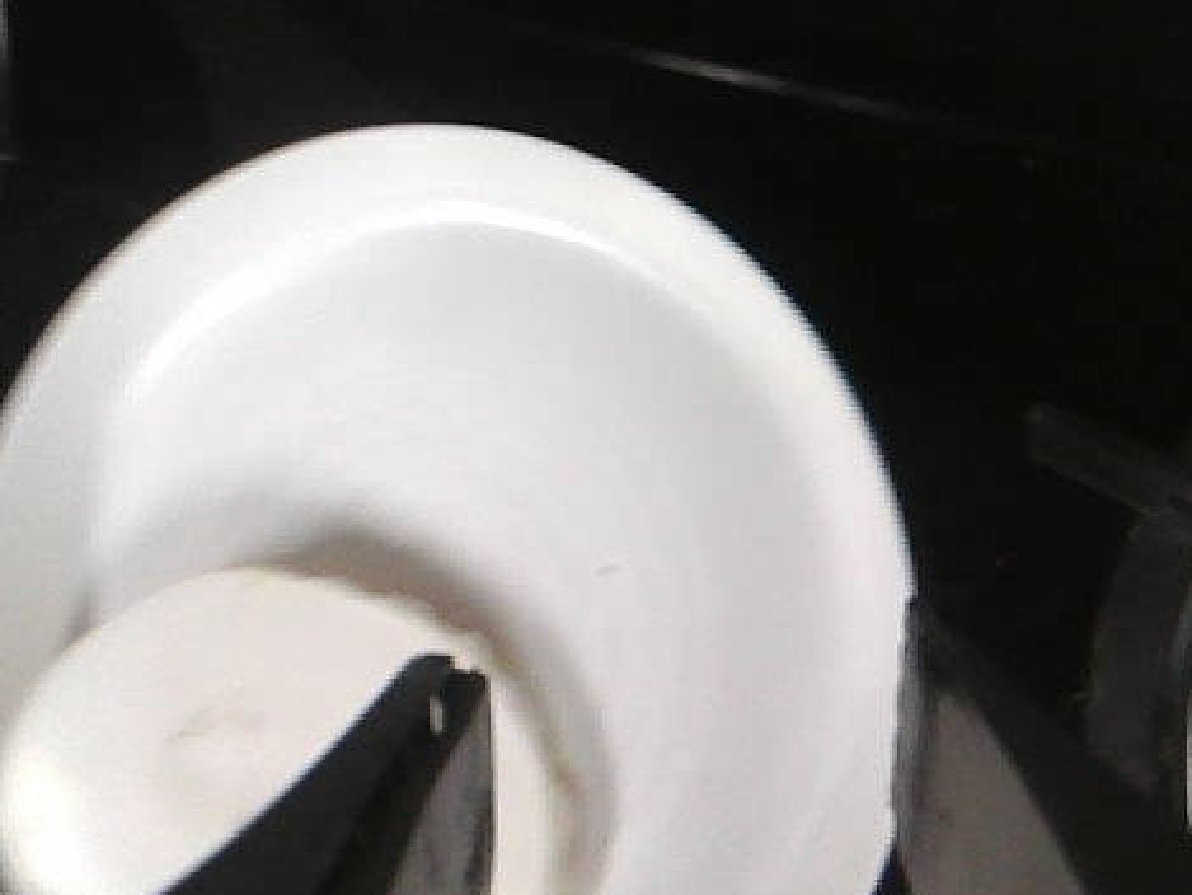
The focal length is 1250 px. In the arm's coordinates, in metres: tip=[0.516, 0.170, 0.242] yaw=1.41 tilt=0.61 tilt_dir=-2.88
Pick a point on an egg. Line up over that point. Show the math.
Egg: at (191, 705)
Where the gripper would land: (856, 691)
Offset right in the picture ≈ -0.132 m
Offset up in the picture ≈ -0.002 m
Picture right, in the arm's axes = (cos(yaw), sin(yaw)) = (cos(1.41), sin(1.41)) = (0.160, 0.987)
Picture up, in the arm's axes = (-sin(yaw), cos(yaw)) = (-0.987, 0.160)
Move = offset right × picture right + offset up × picture up = -0.132 × (0.160, 0.987) + (-0.002) × (-0.987, 0.160) = (-0.019, -0.131) m
Target = tip + move = (0.516, 0.170) + (-0.019, -0.131) = (0.497, 0.039) m
Length of the move = √((-0.019)² + (-0.131)²) = 0.132 m
Lined up already (within 0.02 m)? 0.132 ≥ 0.02, so no
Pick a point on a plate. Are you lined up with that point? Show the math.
Plate: at (623, 400)
Where the gripper would land: (856, 691)
Offset right in the picture ≈ -0.041 m
Offset up in the picture ≈ 0.052 m
Picture right, in the arm's axes = (cos(yaw), sin(yaw)) = (cos(1.41), sin(1.41)) = (0.160, 0.987)
Picture up, in the arm's axes = (-sin(yaw), cos(yaw)) = (-0.987, 0.160)
Move = offset right × picture right + offset up × picture up = -0.041 × (0.160, 0.987) + 0.052 × (-0.987, 0.160) = (-0.058, -0.032) m
Target = tip + move = (0.516, 0.170) + (-0.058, -0.032) = (0.458, 0.138) m
Length of the move = √((-0.058)² + (-0.032)²) = 0.066 m
Lined up (within 0.02 m)? 0.066 ≥ 0.02, so no
